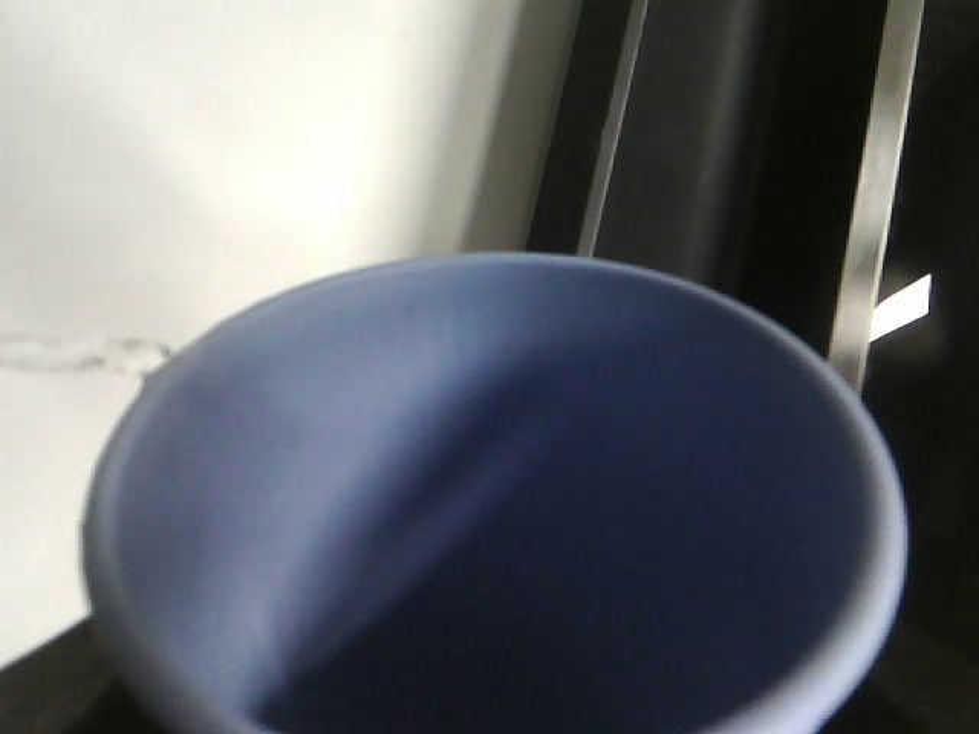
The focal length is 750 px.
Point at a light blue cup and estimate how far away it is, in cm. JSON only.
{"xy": [467, 493], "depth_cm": 14.0}
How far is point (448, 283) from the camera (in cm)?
12.9
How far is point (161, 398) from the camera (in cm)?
9.6
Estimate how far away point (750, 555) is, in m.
0.104
